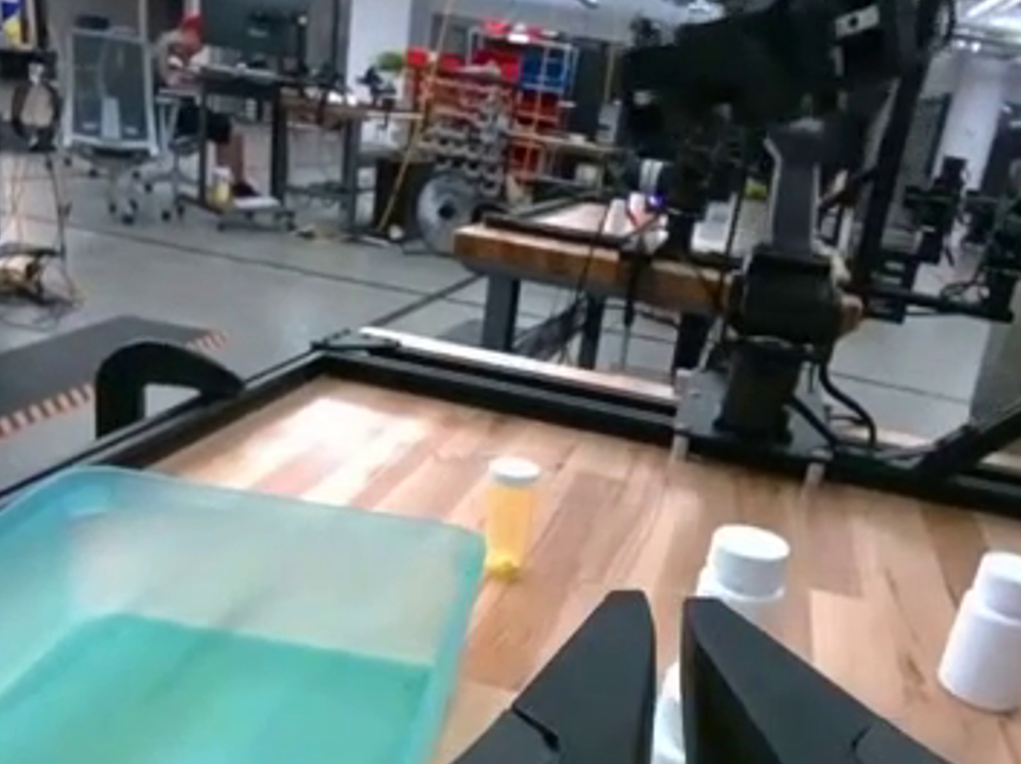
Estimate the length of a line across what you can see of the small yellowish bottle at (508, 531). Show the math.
True size ≈ 6.7 cm
Edge pixels: (504, 577), (516, 459)
Size in the image = √((516 - 504)² + (577 - 459)²) = 119 px
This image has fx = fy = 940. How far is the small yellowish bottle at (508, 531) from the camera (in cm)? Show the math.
Depth = focal length × true size / size in the image = 940 × 6.7 / 119 = 52.9 cm
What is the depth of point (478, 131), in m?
4.879
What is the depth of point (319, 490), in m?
0.590
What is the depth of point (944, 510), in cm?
72.9
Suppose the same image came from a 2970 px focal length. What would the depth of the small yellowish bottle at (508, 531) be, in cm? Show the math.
Depth = focal length × true size / size in the image = 2970 × 6.7 / 119 = 167.2 cm
